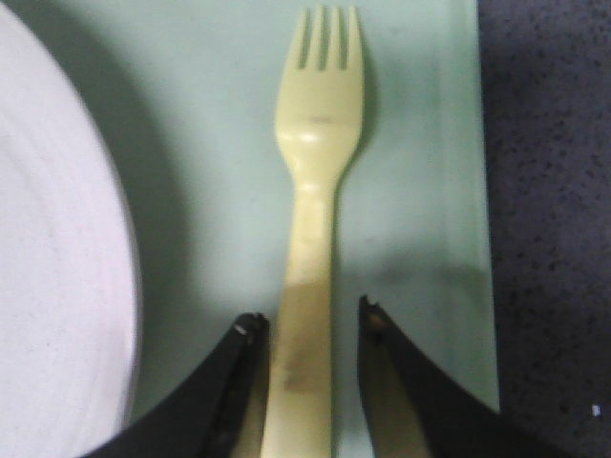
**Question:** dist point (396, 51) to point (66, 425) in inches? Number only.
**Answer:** 6.1

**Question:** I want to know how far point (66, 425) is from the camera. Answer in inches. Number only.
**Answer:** 5.8

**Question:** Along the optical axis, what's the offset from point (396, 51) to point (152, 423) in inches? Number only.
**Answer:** -3.0

